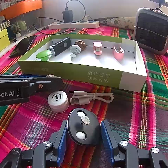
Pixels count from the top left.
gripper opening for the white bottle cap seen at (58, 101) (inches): 1.0
